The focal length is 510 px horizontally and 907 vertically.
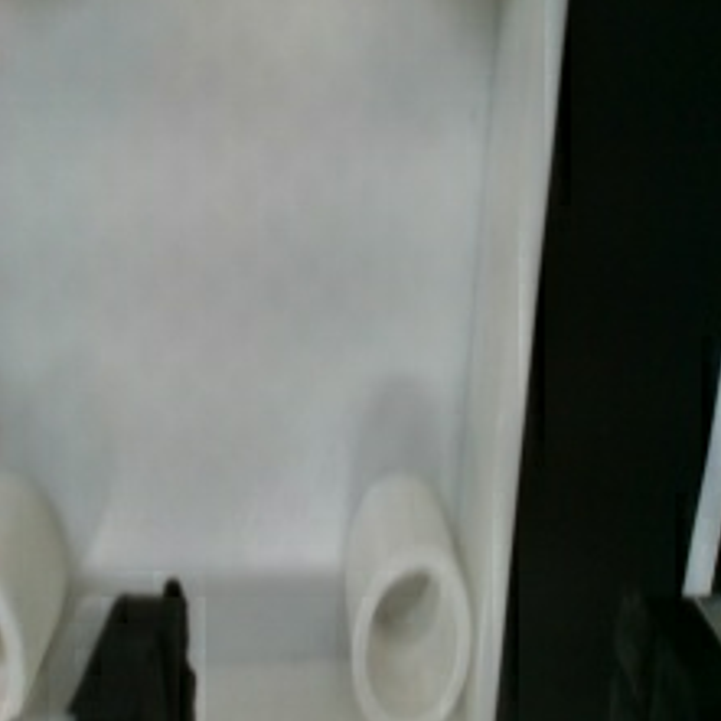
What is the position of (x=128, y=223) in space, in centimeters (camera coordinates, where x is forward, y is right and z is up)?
(13.9, -6.2, 2.1)

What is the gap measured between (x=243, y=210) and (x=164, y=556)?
0.202ft

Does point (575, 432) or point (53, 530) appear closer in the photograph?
point (53, 530)

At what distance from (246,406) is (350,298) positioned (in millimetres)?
35

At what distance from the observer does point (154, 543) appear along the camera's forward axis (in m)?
0.151

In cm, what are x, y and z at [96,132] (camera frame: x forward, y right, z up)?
(13.4, -6.8, 3.3)

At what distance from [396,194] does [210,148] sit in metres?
0.051

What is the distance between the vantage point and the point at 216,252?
0.142m

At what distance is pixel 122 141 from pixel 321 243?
0.175ft

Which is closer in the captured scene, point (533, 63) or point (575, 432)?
point (533, 63)

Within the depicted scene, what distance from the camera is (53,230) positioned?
0.136 m

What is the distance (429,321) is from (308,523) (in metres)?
0.050

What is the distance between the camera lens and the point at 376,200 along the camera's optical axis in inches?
5.67

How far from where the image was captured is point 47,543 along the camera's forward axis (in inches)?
5.56

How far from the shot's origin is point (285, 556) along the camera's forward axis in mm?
158

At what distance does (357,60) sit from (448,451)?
71mm

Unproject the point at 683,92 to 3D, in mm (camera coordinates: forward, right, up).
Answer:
(151, 95, 44)

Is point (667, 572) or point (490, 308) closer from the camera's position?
point (490, 308)

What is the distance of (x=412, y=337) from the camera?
0.152 meters

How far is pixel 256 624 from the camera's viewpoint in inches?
6.29

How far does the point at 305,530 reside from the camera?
0.158 m

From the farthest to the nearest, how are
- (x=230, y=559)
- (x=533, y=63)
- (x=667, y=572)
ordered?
(x=667, y=572) → (x=230, y=559) → (x=533, y=63)

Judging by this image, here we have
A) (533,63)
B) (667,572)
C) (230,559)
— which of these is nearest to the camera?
(533,63)
